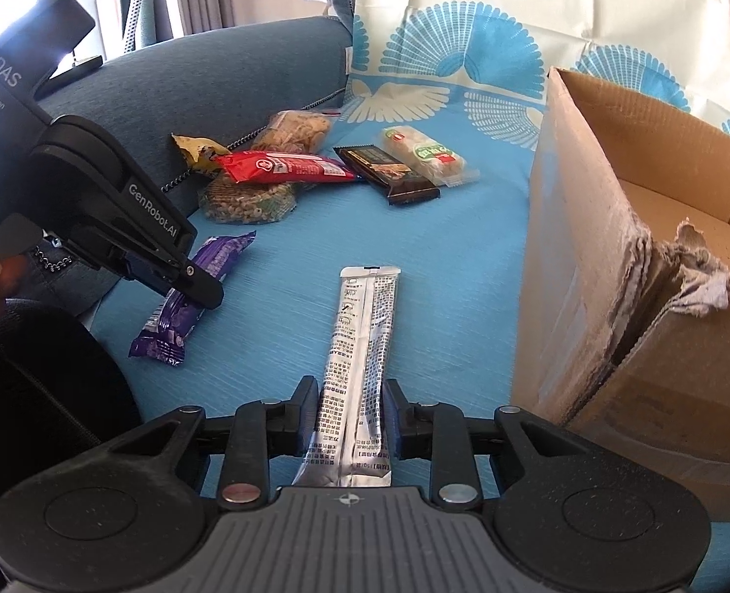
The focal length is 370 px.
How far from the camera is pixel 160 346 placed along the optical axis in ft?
0.632

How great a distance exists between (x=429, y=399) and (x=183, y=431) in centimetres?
13.6

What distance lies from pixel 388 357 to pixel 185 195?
251 mm

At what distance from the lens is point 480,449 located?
3.41 inches

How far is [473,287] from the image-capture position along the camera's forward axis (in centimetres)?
24.4

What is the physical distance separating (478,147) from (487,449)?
1.396 feet

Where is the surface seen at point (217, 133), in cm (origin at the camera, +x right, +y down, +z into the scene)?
(-14.9, -16.8, 32.9)

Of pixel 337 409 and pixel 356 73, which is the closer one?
pixel 337 409

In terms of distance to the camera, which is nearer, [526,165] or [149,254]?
[149,254]

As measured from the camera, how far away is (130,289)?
9.55 inches

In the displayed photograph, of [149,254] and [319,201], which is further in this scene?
[319,201]

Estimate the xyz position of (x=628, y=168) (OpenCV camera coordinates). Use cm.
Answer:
(28.9, -13.9, 30.7)

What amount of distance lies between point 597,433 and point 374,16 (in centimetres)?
66.5

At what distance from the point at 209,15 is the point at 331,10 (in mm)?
445

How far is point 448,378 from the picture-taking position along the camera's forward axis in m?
0.194

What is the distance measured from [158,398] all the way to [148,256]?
0.086 m

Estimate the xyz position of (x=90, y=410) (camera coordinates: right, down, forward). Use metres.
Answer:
(-0.132, 0.055, 0.134)

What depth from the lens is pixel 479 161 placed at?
1.288 feet

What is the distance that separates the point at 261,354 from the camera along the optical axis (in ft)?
0.671

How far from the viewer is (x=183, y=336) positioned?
0.200 metres

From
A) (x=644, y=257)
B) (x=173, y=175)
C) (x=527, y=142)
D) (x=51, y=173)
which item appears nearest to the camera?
(x=644, y=257)

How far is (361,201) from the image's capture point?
0.327 metres

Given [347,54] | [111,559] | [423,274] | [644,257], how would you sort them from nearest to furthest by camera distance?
[111,559], [644,257], [423,274], [347,54]
